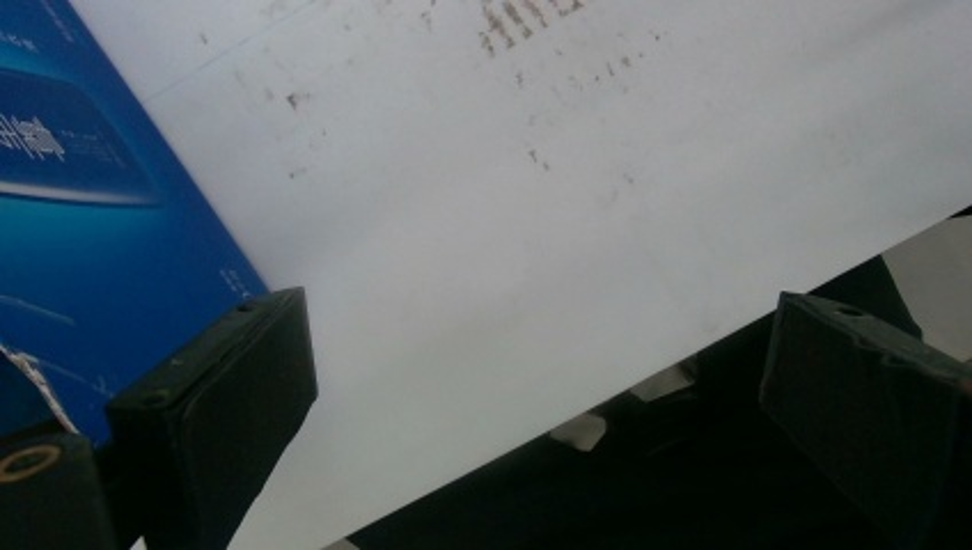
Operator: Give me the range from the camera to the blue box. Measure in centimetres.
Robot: 19.7 centimeters
